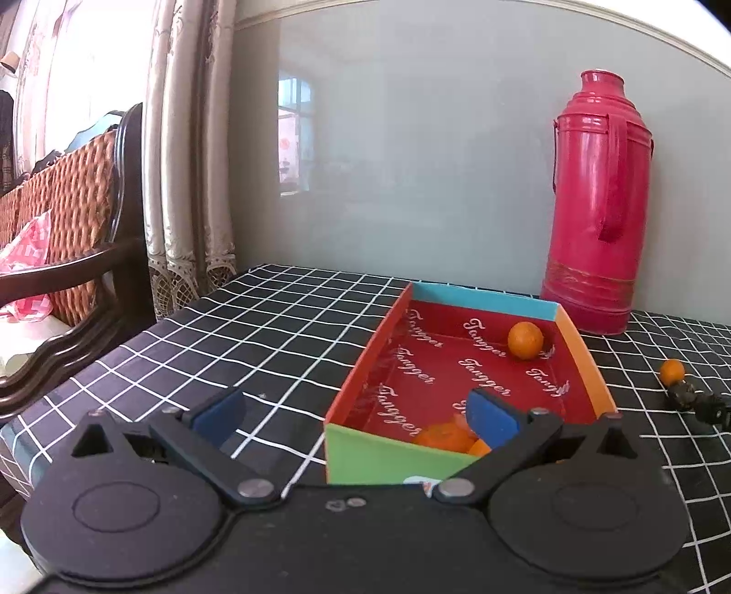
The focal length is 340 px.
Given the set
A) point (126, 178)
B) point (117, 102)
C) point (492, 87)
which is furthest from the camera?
point (117, 102)

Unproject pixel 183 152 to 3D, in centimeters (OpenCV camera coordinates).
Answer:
(-31.4, -28.4, 51.2)

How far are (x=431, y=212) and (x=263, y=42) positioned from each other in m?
0.509

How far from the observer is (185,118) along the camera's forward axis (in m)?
0.492

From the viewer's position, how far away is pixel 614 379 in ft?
0.923

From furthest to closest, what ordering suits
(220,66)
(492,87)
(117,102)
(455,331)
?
1. (117,102)
2. (220,66)
3. (492,87)
4. (455,331)

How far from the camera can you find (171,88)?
453mm

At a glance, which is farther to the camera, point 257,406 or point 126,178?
point 126,178

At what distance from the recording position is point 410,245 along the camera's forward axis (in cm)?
58.8

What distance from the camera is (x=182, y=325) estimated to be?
1.274 ft

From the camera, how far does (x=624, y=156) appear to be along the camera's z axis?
0.279 metres

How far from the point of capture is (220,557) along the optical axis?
4.0 cm

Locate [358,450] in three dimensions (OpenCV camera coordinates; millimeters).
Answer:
(1, 69, 157)

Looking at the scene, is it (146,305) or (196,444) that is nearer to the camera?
(196,444)

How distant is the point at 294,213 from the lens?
64.0 centimetres

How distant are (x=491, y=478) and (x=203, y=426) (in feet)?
0.280

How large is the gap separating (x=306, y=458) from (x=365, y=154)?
20.24 inches

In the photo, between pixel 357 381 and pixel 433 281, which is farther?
pixel 433 281

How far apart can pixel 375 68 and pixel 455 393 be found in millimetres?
549

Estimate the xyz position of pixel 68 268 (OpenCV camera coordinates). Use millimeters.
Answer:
(-529, -75, 455)

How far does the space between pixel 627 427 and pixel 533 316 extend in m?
0.284

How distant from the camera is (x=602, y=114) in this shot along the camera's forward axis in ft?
0.920

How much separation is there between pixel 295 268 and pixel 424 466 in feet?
1.697
